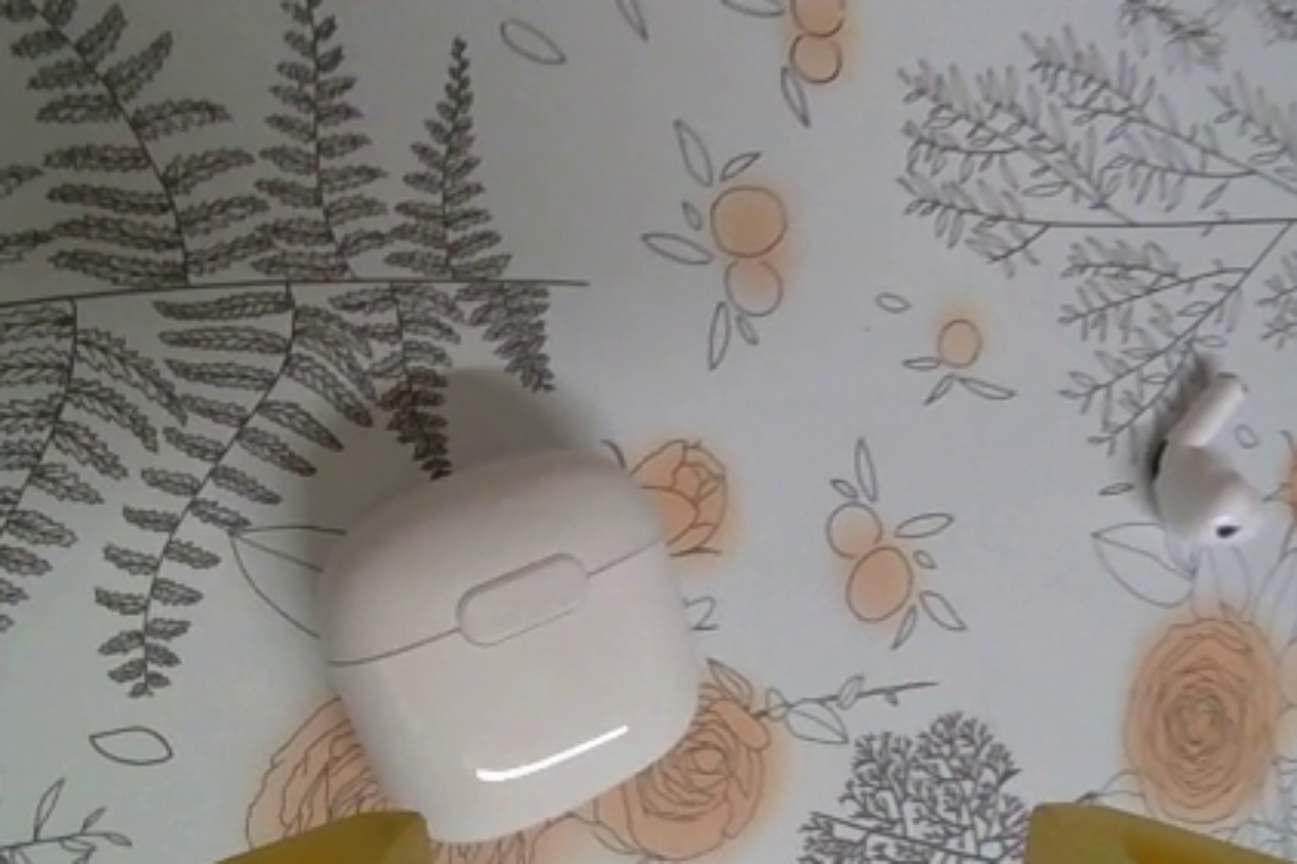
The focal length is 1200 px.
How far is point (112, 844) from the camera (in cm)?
14.5
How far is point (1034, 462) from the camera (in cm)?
20.7
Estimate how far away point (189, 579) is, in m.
0.15
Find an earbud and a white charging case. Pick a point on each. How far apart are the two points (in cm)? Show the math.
Earbud: pixel (1206, 502), depth ≈ 20.7 cm
White charging case: pixel (508, 653), depth ≈ 14.6 cm
Gap in the image plane ≈ 11.2 cm
Depth gap = 20.7 - 14.6 = 6.1 cm
Straight-line distance = sqrt(gap in the image plane^2 + depth gap^2) = sqrt(11.2^2 + 6.1^2) = 12.8 cm
